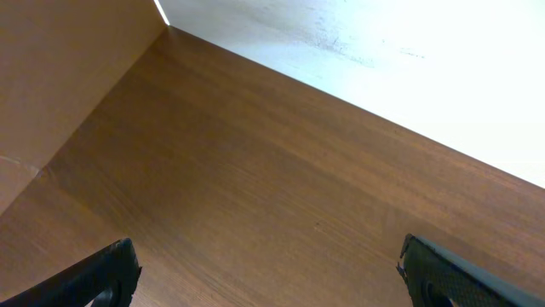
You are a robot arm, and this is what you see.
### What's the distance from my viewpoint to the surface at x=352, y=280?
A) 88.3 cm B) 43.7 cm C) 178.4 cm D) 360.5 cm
B

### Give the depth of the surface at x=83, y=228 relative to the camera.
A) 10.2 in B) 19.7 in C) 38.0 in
B

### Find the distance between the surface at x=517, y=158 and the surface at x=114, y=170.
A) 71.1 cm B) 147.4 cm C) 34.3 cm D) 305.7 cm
A

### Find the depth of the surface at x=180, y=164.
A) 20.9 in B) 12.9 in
A

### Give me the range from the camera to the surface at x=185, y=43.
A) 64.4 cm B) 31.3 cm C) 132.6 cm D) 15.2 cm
A

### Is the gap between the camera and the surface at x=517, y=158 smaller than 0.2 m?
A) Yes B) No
B

